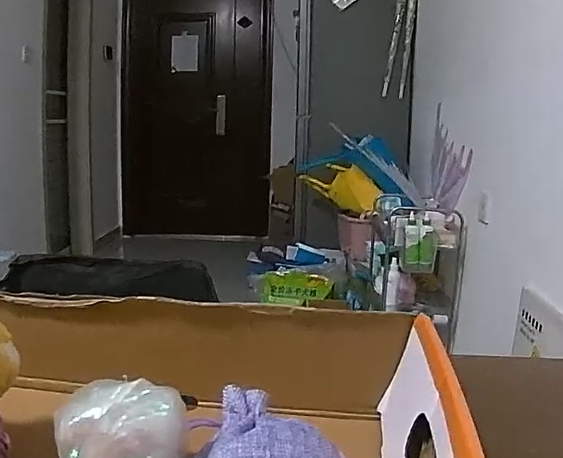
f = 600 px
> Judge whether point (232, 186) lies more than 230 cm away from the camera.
yes
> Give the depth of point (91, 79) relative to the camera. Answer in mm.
3892
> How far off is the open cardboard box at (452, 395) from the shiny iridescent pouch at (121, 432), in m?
0.138
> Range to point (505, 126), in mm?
1541
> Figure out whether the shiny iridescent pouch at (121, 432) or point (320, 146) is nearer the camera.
shiny iridescent pouch at (121, 432)
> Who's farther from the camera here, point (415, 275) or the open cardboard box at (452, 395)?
point (415, 275)
